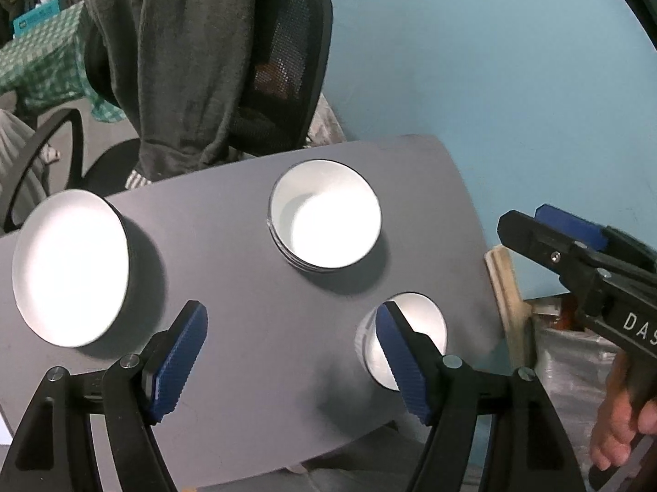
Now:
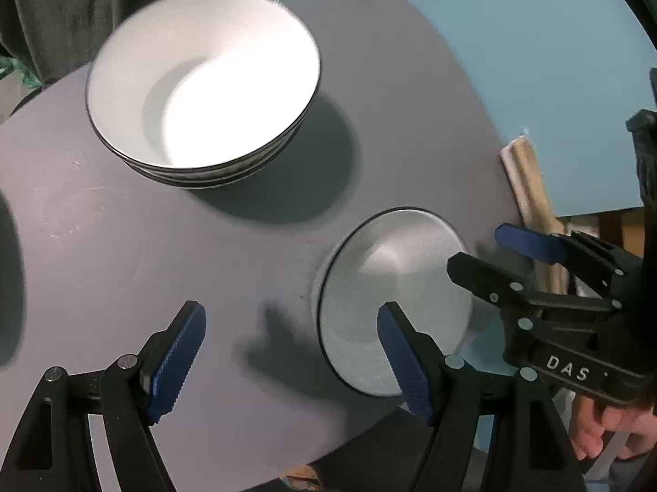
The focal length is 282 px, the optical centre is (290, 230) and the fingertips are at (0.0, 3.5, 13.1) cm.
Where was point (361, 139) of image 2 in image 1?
[391, 247]
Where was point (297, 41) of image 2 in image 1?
[366, 198]
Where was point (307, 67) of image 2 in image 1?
[371, 220]
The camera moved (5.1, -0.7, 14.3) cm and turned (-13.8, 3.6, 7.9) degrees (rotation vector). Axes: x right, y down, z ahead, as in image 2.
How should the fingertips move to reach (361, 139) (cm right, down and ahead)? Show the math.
Same point in image 1: (391, 247)
Lens distortion: too large to triangulate
Estimated depth ~ 19.9 cm
Right of the camera ~ 5.3 cm
Down from the camera ~ -6.8 cm
Offset = (right, down, depth) - fingertips = (5.3, -6.8, 19.9) - (0.0, 3.5, 13.1) = (5.3, -10.3, 6.8) cm
Is that point where the fingertips would close? no
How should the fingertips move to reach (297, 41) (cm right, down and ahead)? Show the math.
Same point in image 1: (366, 198)
Lens distortion: too large to triangulate
Estimated depth ~ 12.0 cm
Right of the camera ~ 0.4 cm
Down from the camera ~ -9.7 cm
Offset = (right, down, depth) - fingertips = (0.4, -9.7, 12.0) - (0.0, 3.5, 13.1) = (0.4, -13.2, -1.1) cm
Is that point where the fingertips would close? no
